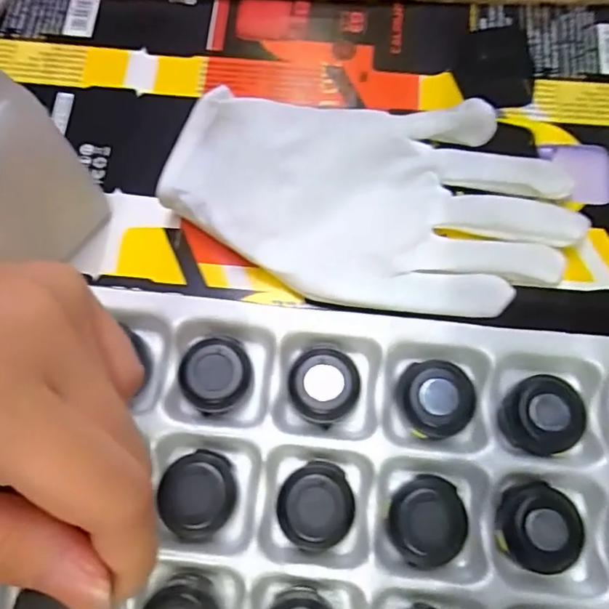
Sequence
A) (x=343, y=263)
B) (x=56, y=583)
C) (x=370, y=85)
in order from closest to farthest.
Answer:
1. (x=56, y=583)
2. (x=343, y=263)
3. (x=370, y=85)

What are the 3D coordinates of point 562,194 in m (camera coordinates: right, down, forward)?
(0.113, -0.048, 0.246)

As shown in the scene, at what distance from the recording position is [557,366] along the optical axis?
0.721ft

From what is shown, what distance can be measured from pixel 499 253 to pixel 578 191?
0.047m

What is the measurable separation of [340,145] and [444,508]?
154 millimetres

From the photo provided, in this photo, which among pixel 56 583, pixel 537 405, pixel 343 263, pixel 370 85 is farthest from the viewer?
pixel 370 85

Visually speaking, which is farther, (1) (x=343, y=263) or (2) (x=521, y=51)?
(2) (x=521, y=51)

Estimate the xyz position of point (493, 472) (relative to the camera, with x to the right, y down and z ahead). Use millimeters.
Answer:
(69, 61, 205)

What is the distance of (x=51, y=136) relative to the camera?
20.7 cm

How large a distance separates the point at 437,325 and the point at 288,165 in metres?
0.092

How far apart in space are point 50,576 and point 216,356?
10.9cm

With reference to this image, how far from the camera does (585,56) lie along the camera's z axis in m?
0.280

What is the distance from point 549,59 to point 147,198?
0.683 ft

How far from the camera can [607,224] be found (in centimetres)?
24.9

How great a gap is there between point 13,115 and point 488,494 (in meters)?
0.212

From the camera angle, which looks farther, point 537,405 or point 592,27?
point 592,27

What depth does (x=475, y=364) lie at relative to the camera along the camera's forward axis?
0.721ft

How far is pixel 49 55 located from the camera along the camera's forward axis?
11.10 inches

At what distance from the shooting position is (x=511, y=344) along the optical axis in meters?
0.218

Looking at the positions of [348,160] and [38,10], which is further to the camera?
[38,10]

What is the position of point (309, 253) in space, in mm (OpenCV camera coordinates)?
(2, -21, 237)

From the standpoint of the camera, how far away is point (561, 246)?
0.240 metres

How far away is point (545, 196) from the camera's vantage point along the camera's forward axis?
246 millimetres
